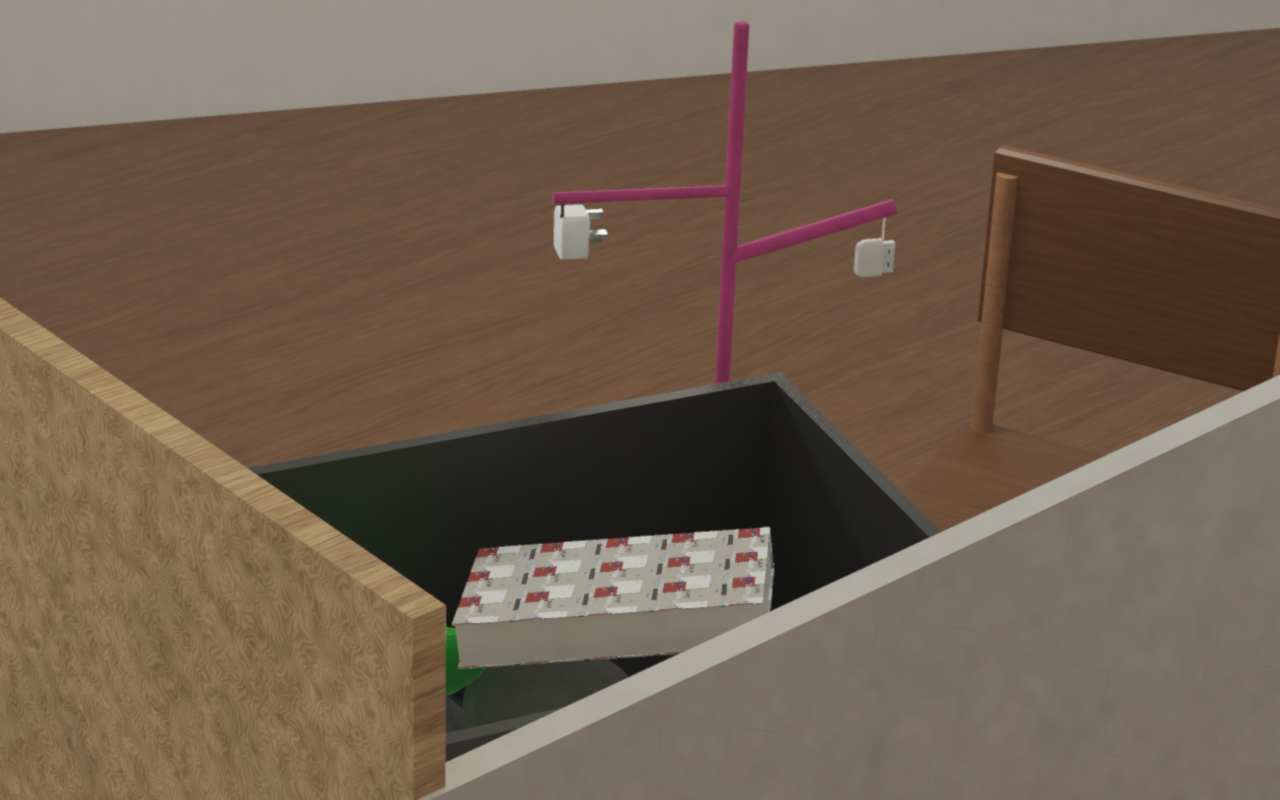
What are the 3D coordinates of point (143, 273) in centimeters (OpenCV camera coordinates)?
(-88.4, -22.5, 505.0)

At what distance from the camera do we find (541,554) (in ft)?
7.188

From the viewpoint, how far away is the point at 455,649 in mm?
2129

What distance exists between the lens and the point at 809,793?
163.8cm

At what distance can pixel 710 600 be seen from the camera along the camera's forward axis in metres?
2.063

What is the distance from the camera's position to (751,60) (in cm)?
598.2

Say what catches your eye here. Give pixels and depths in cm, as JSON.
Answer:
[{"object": "book", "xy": [611, 597], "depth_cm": 208.9}]

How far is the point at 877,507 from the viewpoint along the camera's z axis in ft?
7.284

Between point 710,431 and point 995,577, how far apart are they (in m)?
0.697

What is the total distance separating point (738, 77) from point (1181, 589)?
2.278 feet

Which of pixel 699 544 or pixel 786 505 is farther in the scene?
pixel 786 505

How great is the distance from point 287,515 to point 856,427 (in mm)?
3238

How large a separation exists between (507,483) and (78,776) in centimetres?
64.5

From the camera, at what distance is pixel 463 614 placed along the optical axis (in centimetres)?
208.8

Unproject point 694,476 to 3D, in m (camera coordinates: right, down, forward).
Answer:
(0.046, 0.064, 2.371)

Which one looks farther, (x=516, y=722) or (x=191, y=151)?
(x=191, y=151)

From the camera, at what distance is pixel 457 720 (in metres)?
2.272
